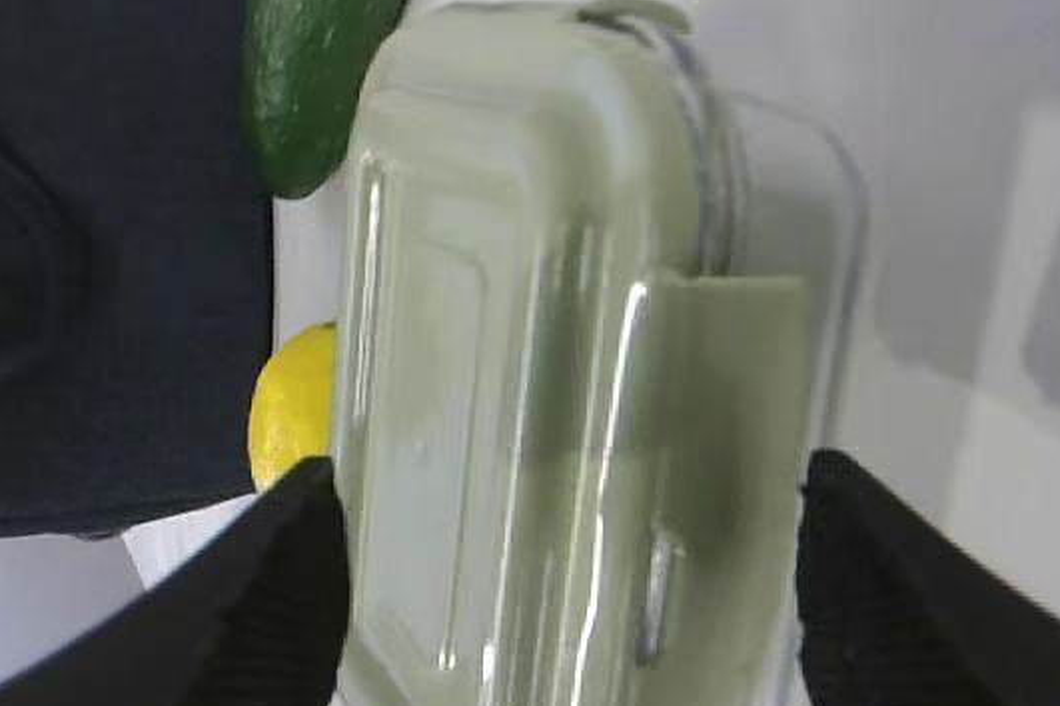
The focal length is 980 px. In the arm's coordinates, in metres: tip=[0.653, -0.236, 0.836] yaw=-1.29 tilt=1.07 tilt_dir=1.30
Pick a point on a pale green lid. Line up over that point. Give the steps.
Pale green lid: at (533, 433)
Spot straight below the gripper: (574, 519)
Error right in the image ≈ -0.004 m
Error up in the image ≈ 0.011 m
Image right, in the arm's axes = (cos(yaw), sin(yaw)) = (cos(-1.29), sin(-1.29)) = (0.277, -0.961)
Image up, in the arm's axes = (-sin(yaw), cos(yaw)) = (0.961, 0.277)
Move = error right × image right + error up × image up = -0.004 × (0.277, -0.961) + 0.011 × (0.961, 0.277) = (0.009, 0.007) m
Target = tip + move = (0.653, -0.236) + (0.009, 0.007) = (0.662, -0.229) m
Length of the move = √(0.009² + 0.007²) = 0.011 m
Lined up to begin with (within 0.02 m)? 0.011 < 0.02, so yes
